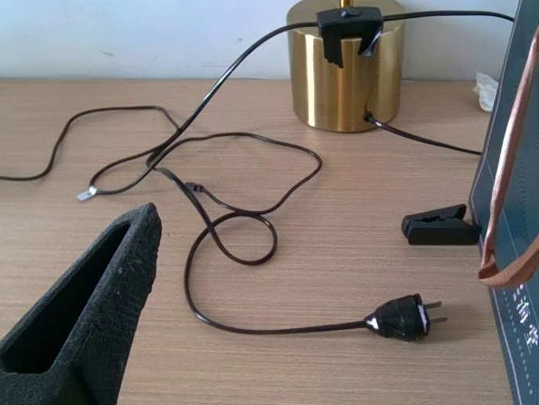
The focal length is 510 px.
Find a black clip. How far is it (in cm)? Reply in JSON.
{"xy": [440, 227], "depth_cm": 42.9}
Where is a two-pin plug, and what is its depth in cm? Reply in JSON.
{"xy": [400, 318], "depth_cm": 36.5}
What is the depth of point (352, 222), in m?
0.458
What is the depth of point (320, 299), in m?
0.400
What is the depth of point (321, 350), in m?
0.368
